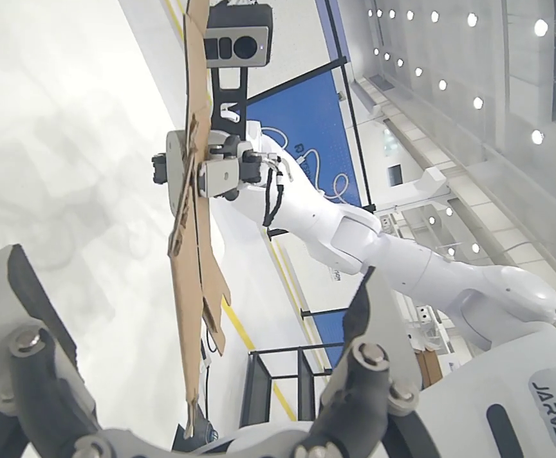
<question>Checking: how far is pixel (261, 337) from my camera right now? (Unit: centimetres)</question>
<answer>266 cm</answer>
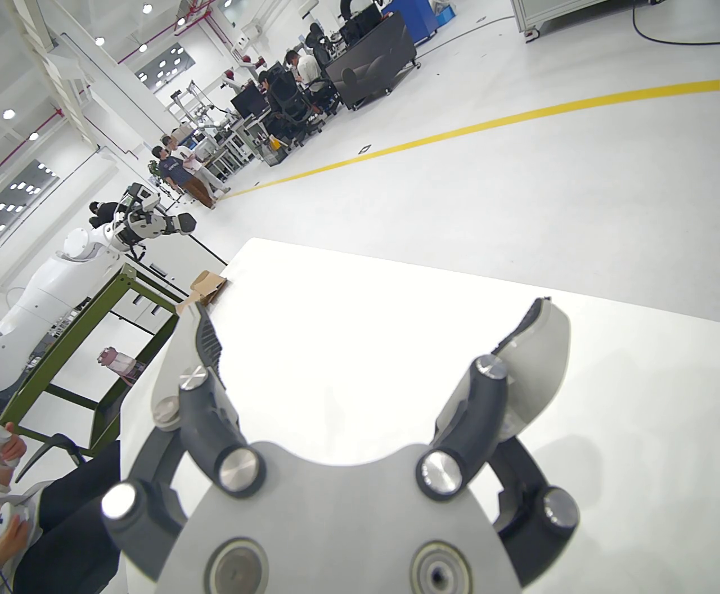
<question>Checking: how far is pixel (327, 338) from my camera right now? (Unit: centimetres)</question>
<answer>38 cm</answer>
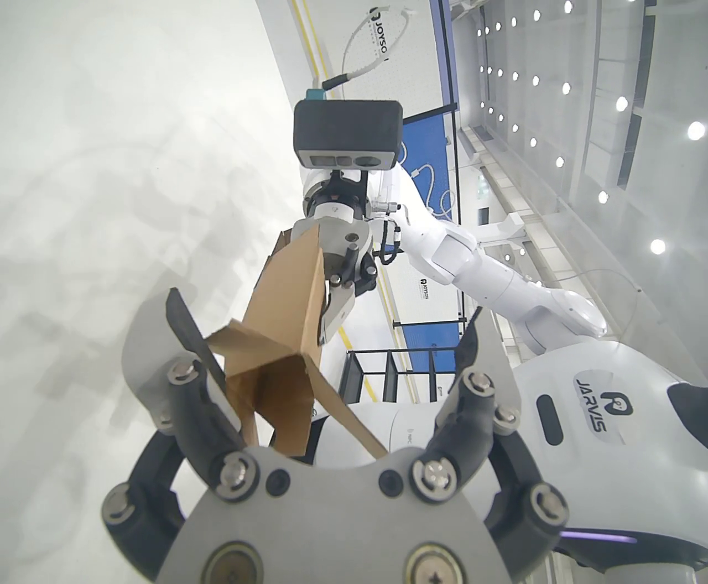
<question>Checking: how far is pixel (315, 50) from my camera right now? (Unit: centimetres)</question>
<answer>232 cm</answer>
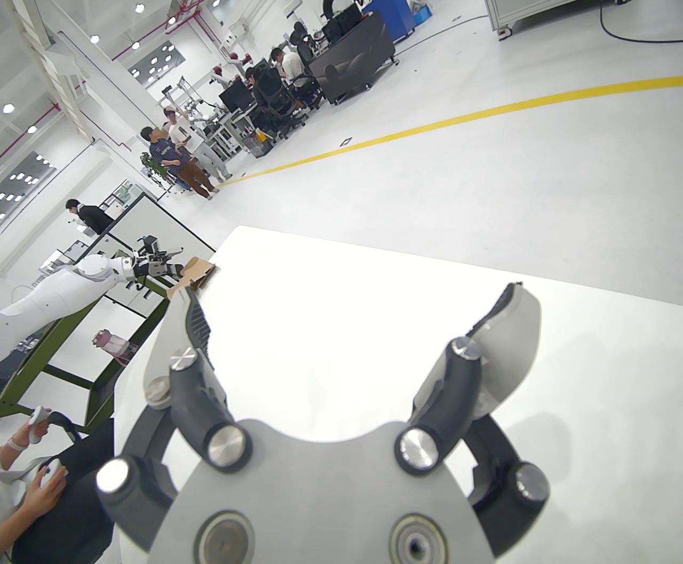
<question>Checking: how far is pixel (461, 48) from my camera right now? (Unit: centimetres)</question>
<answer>254 cm</answer>
